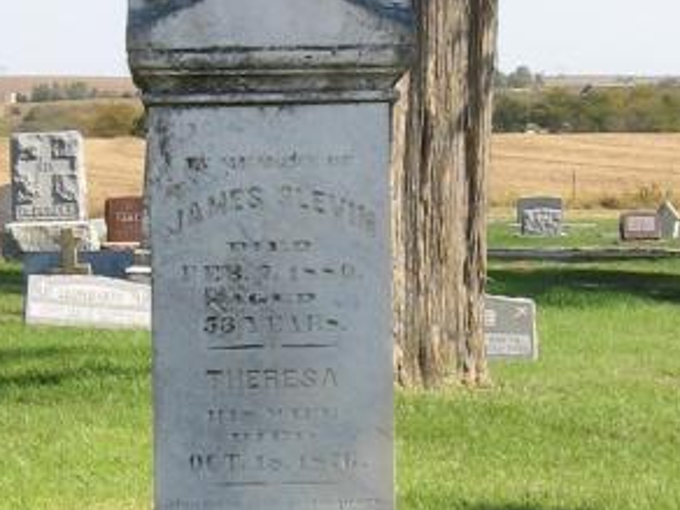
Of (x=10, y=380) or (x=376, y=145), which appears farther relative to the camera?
(x=10, y=380)

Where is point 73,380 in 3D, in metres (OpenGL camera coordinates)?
(-1.72, -0.81, -13.37)

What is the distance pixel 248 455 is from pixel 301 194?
686 mm

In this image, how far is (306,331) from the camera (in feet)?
17.5

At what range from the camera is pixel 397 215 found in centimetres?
1299

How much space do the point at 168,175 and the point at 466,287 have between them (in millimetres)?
8007

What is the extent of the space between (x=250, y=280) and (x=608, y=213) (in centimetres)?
6027

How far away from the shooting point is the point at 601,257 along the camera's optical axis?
1487 inches

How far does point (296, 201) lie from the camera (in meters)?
5.30

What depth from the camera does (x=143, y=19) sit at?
5.21m

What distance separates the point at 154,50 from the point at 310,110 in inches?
16.7

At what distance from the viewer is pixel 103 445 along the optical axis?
1041cm

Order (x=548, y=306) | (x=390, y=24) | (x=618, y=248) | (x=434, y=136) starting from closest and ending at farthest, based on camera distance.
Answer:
(x=390, y=24) → (x=434, y=136) → (x=548, y=306) → (x=618, y=248)

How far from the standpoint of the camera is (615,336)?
19.8 metres

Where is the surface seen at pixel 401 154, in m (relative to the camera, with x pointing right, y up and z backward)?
(0.38, 0.62, -12.95)

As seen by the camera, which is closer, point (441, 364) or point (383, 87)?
point (383, 87)

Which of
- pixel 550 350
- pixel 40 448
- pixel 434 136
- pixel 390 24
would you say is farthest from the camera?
pixel 550 350

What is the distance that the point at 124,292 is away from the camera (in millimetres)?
18666

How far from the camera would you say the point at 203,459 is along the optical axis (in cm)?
535

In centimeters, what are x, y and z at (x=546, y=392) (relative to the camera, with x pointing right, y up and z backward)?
(134, -89, -1354)

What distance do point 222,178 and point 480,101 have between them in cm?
805

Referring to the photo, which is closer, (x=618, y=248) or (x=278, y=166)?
(x=278, y=166)

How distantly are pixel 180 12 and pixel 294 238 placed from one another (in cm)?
64
